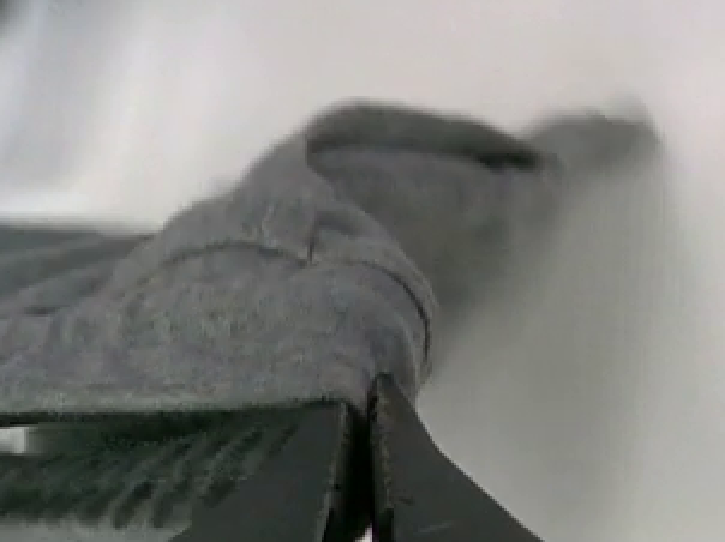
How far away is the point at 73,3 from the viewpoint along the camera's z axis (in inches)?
31.41

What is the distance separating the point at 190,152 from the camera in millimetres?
728

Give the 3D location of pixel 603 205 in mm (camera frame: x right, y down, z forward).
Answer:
(145, -39, 569)

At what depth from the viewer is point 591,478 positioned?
50.6cm

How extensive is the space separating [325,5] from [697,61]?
11.35 inches

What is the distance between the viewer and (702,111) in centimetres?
57.1

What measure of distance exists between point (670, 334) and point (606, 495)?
0.097 meters

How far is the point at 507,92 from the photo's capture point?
63.4 centimetres

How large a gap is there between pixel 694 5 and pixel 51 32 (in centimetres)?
48.5

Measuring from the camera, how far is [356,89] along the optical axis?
686 mm

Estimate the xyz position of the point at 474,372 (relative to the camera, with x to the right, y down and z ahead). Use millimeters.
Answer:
(66, 62, 558)

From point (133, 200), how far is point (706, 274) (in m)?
0.428

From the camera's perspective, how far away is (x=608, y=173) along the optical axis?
0.578m

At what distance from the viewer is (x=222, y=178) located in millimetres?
703

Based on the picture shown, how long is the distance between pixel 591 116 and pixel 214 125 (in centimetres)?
29.0

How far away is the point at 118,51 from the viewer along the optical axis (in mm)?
809

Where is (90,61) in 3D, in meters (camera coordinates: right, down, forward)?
(-0.233, -0.178, 0.805)
